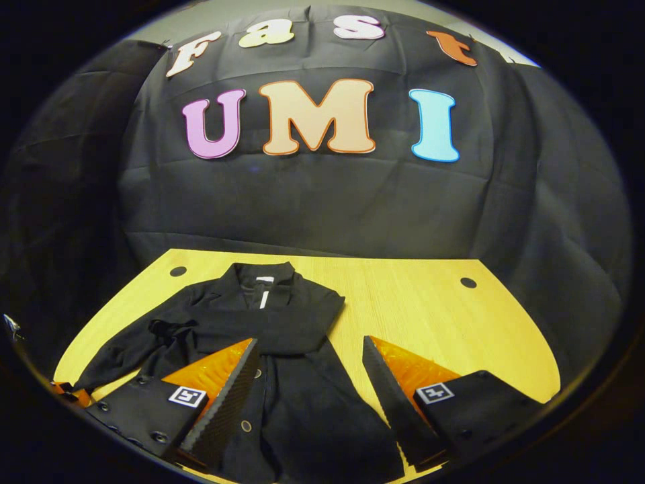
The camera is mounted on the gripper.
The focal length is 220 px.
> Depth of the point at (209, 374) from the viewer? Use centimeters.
8.0
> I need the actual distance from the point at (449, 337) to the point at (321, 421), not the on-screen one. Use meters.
0.286
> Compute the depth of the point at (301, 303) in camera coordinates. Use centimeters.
41.2
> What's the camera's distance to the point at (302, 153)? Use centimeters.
65.1
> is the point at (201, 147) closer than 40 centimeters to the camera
No.
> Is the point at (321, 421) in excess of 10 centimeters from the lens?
Yes.
